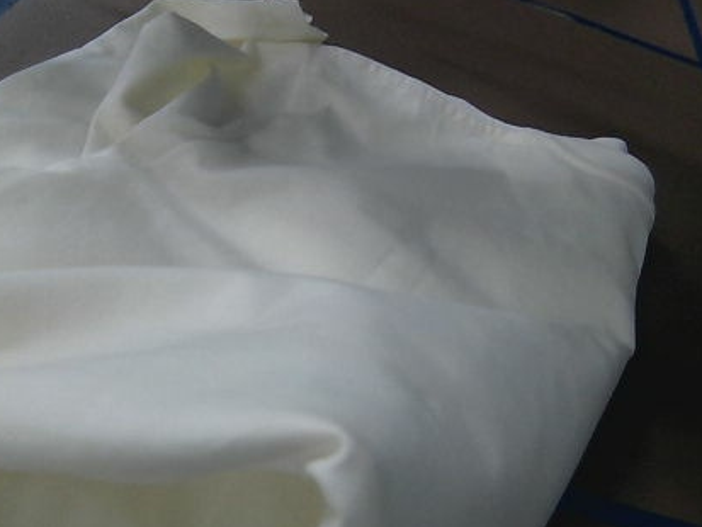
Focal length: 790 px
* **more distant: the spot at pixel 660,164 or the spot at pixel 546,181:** the spot at pixel 660,164
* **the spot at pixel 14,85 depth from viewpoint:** 0.32m
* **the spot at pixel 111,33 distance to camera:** 0.36m
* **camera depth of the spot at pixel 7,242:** 0.25m
